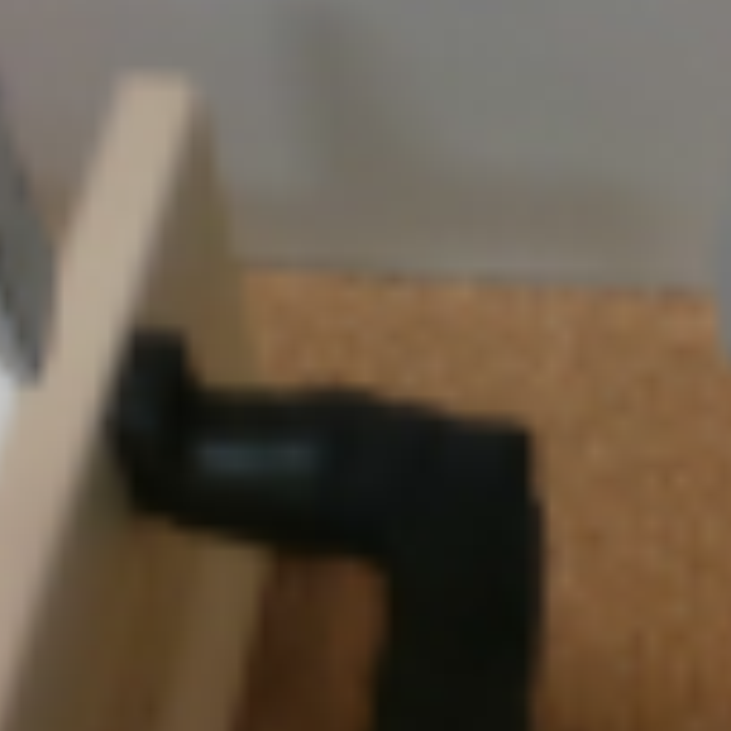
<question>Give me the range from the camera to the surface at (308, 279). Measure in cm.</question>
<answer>about 50.5 cm</answer>
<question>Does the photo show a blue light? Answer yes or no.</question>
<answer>no</answer>
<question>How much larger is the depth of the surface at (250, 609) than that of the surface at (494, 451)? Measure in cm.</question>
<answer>about 14.2 cm</answer>
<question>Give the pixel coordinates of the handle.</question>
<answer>(408, 537)</answer>
